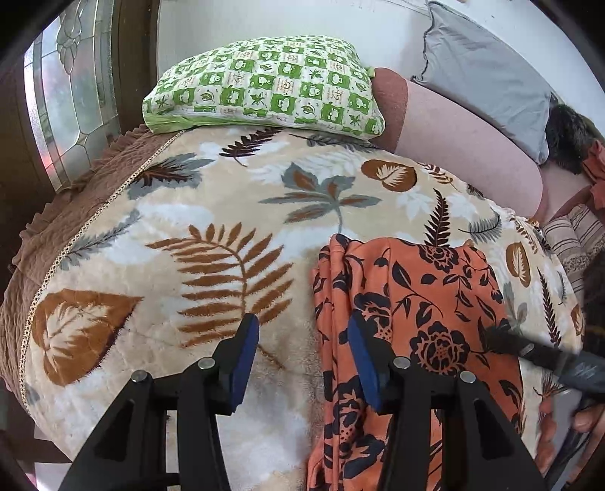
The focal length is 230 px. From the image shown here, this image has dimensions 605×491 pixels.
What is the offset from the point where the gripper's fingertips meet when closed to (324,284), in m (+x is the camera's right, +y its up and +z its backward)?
(0.020, 0.013, -0.063)

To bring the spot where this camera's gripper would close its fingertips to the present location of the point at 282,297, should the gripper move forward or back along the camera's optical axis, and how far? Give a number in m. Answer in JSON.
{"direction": "forward", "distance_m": 0.075}

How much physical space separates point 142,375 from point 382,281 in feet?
0.56

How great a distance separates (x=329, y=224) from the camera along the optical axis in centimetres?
28.1

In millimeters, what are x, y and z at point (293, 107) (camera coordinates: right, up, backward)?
(-14, 277, -356)

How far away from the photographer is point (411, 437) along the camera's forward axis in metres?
0.04

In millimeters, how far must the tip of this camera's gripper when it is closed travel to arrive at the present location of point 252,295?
82

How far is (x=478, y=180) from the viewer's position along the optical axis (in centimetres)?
50.3

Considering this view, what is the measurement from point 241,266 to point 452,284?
0.699ft

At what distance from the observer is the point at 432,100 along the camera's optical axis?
0.45 m

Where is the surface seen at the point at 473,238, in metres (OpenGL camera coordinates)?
(0.319, 0.038, -0.344)

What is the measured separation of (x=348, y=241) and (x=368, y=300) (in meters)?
0.06

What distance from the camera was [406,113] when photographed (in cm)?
45.7

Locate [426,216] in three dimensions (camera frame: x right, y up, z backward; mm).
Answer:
(211, 72, -345)

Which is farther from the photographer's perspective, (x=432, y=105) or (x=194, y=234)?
(x=432, y=105)

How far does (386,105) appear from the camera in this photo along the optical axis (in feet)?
1.52

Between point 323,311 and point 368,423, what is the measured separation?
95 mm

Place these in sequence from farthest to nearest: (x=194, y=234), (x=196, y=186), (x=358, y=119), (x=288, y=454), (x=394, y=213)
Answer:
(x=358, y=119) → (x=394, y=213) → (x=196, y=186) → (x=194, y=234) → (x=288, y=454)

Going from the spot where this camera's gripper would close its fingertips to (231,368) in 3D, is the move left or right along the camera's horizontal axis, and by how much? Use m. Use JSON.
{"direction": "left", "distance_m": 0.025}

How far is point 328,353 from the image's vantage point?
0.16m

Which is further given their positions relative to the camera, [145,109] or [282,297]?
[145,109]

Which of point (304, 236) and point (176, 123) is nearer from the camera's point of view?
point (304, 236)

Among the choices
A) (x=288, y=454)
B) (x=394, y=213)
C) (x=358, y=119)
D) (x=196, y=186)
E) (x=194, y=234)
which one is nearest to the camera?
(x=288, y=454)

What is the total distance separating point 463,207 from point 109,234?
0.62 metres

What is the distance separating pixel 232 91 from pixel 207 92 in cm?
4.7

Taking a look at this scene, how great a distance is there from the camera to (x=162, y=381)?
6.7 cm

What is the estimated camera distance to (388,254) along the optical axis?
0.20 metres
